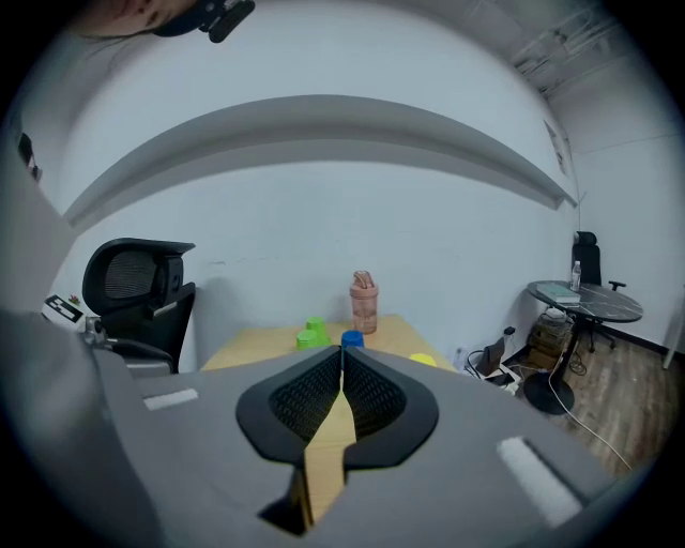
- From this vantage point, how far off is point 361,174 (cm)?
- 54.5 cm
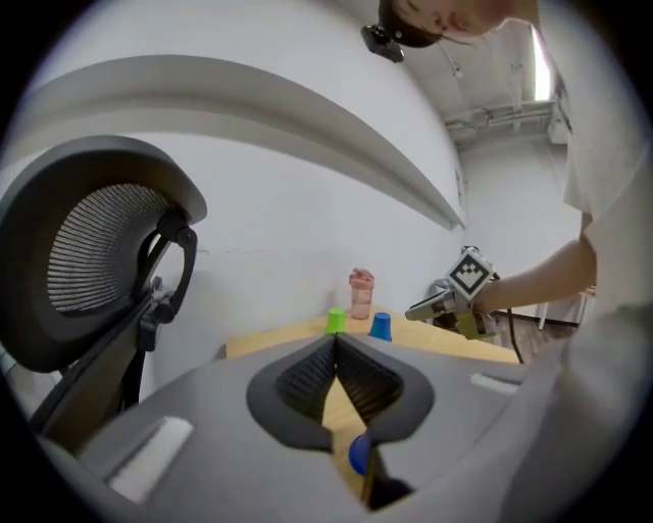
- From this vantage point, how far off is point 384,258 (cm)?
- 82.7 cm
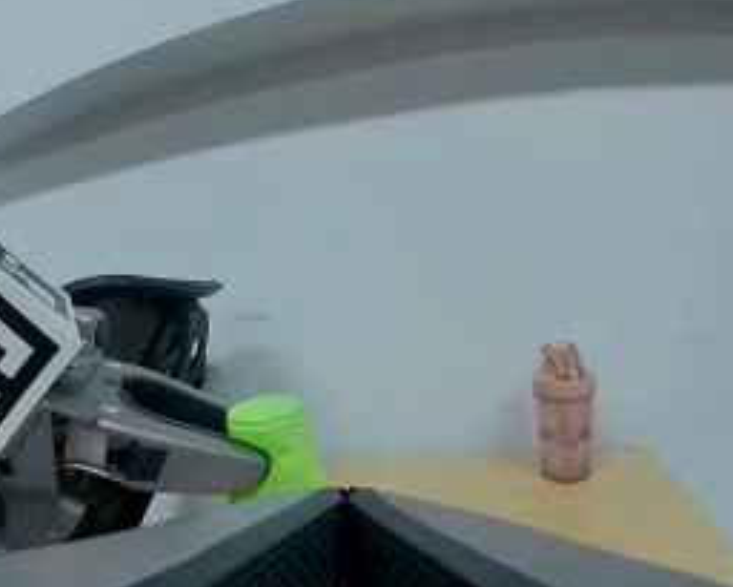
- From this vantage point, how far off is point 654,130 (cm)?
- 62.0 cm
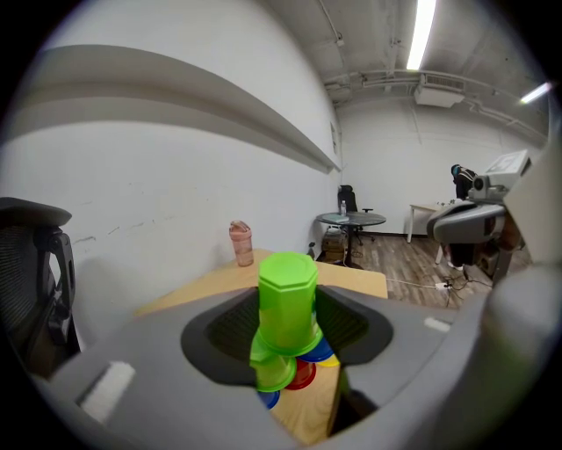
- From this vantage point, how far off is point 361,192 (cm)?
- 261.3 cm
